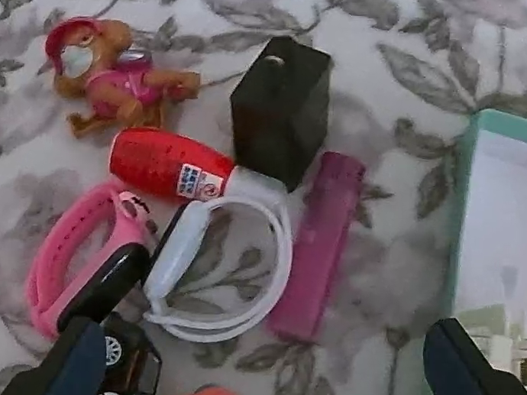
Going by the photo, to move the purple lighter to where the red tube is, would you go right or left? left
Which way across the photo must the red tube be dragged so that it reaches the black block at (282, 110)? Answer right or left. right
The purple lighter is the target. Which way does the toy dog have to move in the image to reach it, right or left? right
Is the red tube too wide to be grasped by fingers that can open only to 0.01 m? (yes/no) Yes
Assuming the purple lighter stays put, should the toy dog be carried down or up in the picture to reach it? down
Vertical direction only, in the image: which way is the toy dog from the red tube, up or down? up
